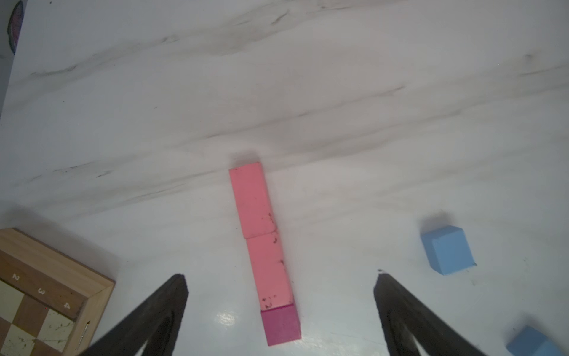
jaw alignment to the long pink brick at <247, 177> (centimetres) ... left by 3.0; up by 0.6
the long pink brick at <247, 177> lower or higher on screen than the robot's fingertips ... higher
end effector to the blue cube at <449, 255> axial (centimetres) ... 5.8
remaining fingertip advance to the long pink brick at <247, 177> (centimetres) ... 9.4
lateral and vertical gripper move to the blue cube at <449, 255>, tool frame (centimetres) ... right by 14.1; down by 4.5
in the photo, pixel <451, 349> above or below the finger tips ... below
